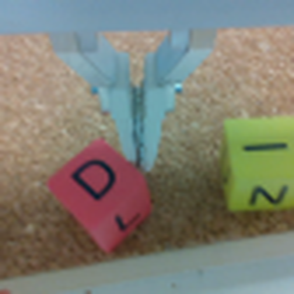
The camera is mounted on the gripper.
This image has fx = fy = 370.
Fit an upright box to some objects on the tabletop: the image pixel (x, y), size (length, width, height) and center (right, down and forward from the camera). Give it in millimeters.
- red letter block: [99, 187]; [37, 35, 38]; [-22, 26, 187] mm

